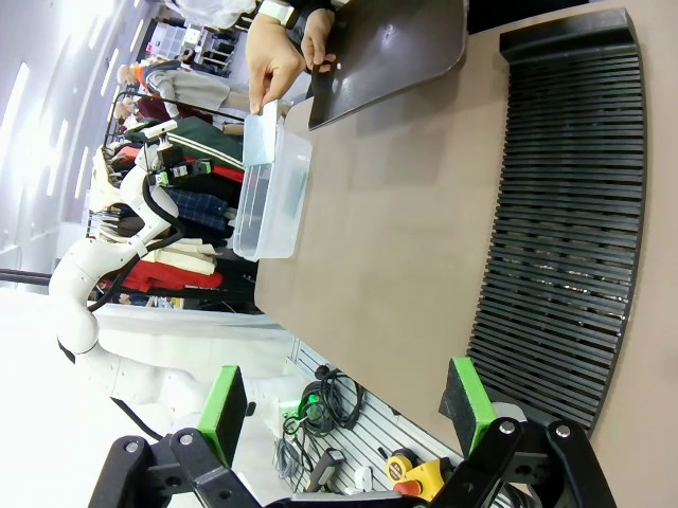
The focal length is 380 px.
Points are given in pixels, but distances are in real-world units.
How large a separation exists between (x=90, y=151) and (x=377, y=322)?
23.343 ft

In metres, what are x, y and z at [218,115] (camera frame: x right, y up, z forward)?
(-1.072, 1.302, 3.118)

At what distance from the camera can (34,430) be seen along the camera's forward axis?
48.08 inches

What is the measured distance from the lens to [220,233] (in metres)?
2.051

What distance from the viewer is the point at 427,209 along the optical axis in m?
0.555

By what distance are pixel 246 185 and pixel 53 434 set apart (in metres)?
1.483

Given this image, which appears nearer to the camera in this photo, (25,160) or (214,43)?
(25,160)

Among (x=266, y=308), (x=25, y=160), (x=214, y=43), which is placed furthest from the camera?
(x=214, y=43)

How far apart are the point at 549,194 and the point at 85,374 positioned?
0.968 metres

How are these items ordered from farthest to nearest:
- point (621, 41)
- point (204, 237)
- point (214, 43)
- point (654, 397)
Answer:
point (214, 43) > point (204, 237) > point (621, 41) > point (654, 397)

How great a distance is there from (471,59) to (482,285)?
0.338 metres

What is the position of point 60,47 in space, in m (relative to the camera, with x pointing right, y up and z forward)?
(-3.084, 2.385, 2.917)

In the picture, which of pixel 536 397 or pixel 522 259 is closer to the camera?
pixel 536 397

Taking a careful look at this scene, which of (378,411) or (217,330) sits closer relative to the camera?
(378,411)

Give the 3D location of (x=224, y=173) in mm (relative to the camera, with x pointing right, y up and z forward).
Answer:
(-605, 469, 1911)

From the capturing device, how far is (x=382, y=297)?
61.9 centimetres

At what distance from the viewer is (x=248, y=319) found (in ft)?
8.215

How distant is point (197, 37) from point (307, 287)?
7.389 metres

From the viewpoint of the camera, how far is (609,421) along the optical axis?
0.273 metres

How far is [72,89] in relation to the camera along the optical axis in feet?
12.728

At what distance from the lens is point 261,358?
216.0 centimetres

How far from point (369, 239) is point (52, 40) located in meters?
4.199

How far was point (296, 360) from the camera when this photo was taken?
3.757 ft
